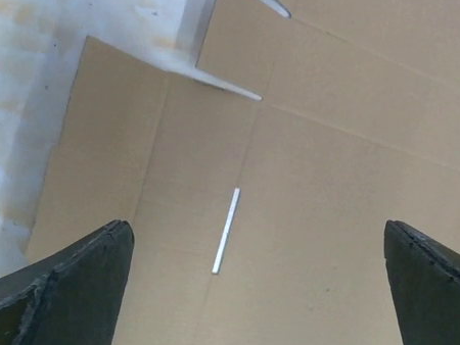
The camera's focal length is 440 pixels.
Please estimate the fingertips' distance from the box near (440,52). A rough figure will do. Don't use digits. two hundred sixty-eight millimetres
